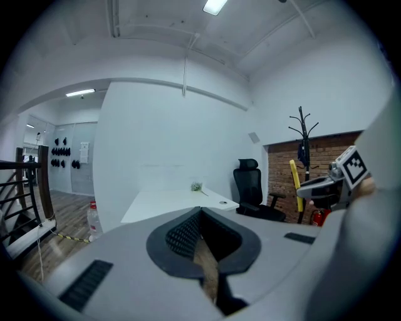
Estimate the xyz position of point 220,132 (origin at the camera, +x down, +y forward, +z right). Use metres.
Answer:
(-0.420, 1.379, 0.301)

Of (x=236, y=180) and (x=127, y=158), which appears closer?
(x=127, y=158)

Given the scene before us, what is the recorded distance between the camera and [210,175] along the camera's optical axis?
1284 mm

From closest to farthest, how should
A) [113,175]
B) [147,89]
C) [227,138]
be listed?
[113,175]
[147,89]
[227,138]

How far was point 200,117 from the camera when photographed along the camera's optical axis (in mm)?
1255

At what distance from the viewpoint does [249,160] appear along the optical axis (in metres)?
1.381

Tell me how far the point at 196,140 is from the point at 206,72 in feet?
4.160

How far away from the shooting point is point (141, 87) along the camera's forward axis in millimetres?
939

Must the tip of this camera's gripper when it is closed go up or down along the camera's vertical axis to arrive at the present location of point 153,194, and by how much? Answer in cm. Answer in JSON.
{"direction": "down", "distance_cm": 29.4}

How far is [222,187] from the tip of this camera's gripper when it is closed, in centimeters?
133.4

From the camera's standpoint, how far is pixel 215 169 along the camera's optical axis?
1.321 meters

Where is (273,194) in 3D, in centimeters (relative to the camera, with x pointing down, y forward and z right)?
(48.6, 110.1, 104.6)

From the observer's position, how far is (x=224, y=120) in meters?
1.429

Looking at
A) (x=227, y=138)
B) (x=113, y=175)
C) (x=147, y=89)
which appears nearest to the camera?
(x=113, y=175)

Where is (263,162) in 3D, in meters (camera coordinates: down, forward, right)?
(0.031, 1.568, 1.185)

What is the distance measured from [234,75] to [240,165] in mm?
1884

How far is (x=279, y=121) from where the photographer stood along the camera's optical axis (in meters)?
1.241

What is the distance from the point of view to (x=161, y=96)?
1048 mm

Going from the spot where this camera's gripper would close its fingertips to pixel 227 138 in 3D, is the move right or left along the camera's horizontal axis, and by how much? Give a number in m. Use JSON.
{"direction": "right", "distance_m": 0.423}

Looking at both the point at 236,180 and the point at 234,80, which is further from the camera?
the point at 234,80

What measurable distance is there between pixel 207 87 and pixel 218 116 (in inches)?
20.61

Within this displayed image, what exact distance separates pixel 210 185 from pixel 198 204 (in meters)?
0.585

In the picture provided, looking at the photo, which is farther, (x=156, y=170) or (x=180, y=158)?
(x=180, y=158)

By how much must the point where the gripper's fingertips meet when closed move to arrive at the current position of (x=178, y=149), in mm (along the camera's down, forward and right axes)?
(-185, 1013, -274)

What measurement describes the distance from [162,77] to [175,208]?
1555 mm

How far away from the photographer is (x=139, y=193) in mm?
842

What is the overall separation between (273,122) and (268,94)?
585 mm
